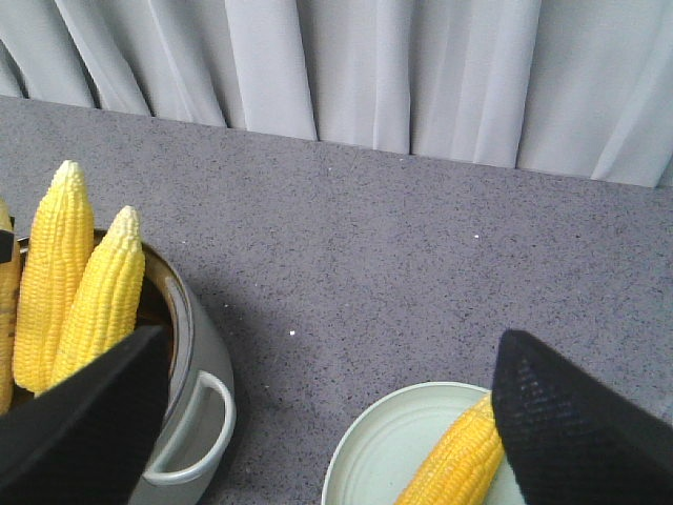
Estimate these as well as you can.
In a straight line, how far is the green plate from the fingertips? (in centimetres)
34.4

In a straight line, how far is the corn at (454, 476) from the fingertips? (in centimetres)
30.1

